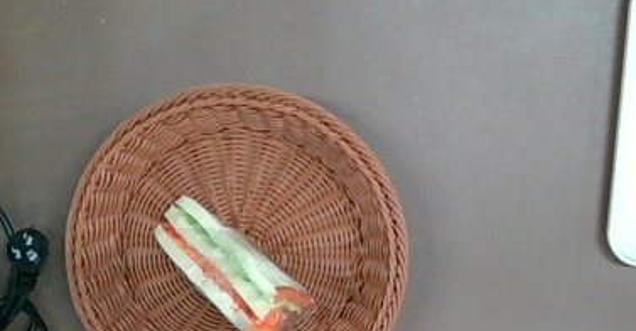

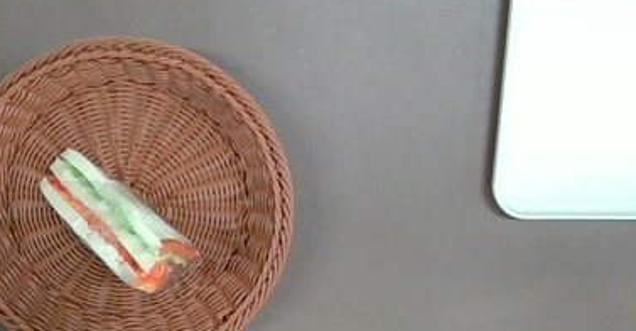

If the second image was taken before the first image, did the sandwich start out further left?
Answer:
yes
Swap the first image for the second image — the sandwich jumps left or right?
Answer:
left
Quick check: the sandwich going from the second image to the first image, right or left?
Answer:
right
